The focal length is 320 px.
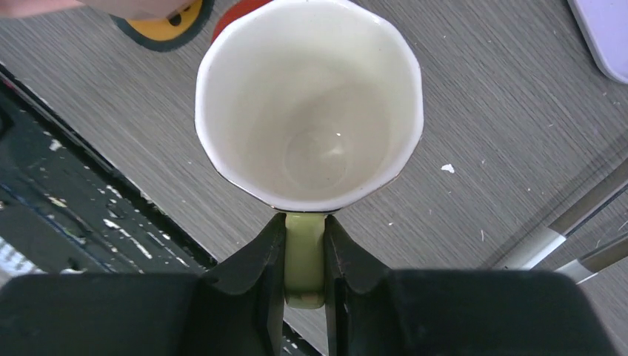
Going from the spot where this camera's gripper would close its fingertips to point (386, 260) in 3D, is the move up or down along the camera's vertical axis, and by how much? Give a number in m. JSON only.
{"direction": "down", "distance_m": 0.048}

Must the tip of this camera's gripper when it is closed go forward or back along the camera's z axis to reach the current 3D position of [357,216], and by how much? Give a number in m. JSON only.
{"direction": "forward", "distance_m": 0.114}

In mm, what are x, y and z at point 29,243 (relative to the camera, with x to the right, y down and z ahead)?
(-242, 53, 274)

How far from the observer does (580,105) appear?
0.239 metres

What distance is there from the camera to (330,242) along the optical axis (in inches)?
4.16

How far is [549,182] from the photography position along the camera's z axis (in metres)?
0.252

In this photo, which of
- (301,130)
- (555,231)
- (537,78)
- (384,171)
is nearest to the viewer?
(384,171)

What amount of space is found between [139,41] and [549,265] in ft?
1.228

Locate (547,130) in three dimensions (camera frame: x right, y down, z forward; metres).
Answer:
(0.182, -0.040, 0.243)

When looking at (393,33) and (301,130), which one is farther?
(301,130)

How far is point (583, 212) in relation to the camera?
0.841ft

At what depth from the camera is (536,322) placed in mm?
31

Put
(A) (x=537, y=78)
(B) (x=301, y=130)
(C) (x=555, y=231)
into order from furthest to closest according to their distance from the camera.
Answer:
(C) (x=555, y=231) → (A) (x=537, y=78) → (B) (x=301, y=130)

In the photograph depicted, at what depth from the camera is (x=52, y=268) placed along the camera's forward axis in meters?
0.277

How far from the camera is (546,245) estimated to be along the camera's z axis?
24.6cm

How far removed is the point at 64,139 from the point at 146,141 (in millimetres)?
68

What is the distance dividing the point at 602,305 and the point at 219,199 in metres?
0.340

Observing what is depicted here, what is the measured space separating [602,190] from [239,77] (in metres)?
0.293

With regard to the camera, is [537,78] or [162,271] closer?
[537,78]

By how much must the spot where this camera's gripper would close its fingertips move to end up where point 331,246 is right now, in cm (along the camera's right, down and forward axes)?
(1.0, 0.2, -4.8)

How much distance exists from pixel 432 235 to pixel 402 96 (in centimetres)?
18.0

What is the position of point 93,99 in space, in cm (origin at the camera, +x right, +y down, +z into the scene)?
(-17.0, -6.5, 24.9)

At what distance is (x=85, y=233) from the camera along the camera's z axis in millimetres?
272

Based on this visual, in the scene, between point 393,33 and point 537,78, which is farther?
point 537,78

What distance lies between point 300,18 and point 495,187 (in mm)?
215

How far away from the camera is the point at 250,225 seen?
10.55 inches

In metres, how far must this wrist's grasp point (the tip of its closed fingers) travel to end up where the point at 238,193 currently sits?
0.126
